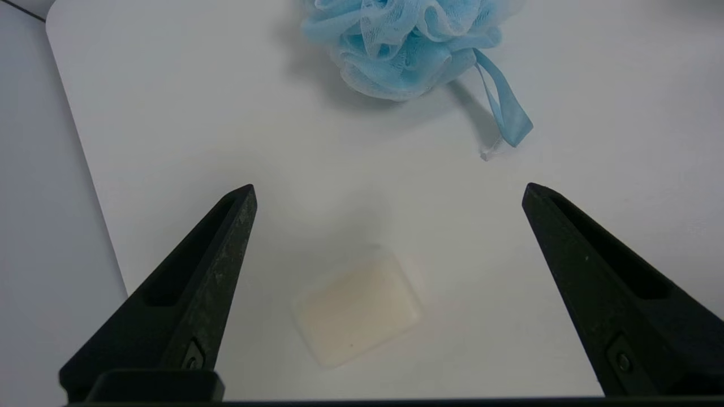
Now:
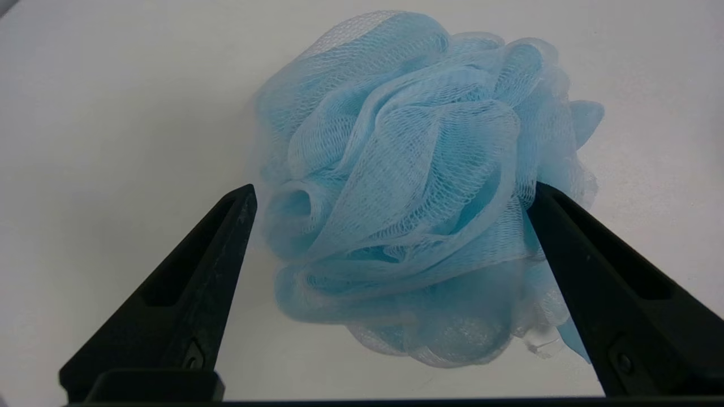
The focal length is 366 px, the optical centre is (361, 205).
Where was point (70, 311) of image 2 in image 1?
[156, 121]
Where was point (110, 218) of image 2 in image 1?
[200, 55]
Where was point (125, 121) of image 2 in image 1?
out of view
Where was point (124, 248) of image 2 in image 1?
[205, 76]
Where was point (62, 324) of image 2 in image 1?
[147, 131]
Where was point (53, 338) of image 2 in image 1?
[138, 141]
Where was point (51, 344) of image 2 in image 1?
[136, 146]
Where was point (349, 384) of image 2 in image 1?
[346, 182]
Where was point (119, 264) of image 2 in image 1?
[198, 88]
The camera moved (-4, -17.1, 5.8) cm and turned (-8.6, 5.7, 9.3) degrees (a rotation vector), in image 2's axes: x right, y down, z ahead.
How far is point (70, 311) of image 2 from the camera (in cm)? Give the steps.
Same point in image 1: (156, 121)
Lens distortion: small
Corrected for the turn = (156, 121) rotated by (8.6, -5.7, -9.3) degrees = (78, 95)
Parallax in y = 95 - 311 = -216 px
Pixels from centre = 95 - 205 = -110 px
Depth = (focal length * move down - pixels from centre * move ahead) / parallax = (366 * (-17.1) - (-110) * 5.8) / (-216) = (-6258.6 - (-638)) / (-216) = -5620.6 / (-216) = 26.0 cm
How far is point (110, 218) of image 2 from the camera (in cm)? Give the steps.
Same point in image 1: (200, 55)
Lens distortion: small
Corrected for the turn = (200, 55) rotated by (8.6, -5.7, -9.3) degrees = (110, 11)
Parallax in y = 11 - 218 = -207 px
Pixels from centre = 11 - 205 = -194 px
Depth = (focal length * move down - pixels from centre * move ahead) / parallax = (366 * (-17.1) - (-194) * 5.8) / (-207) = (-6258.6 - (-1125.2)) / (-207) = -5133.4 / (-207) = 24.8 cm
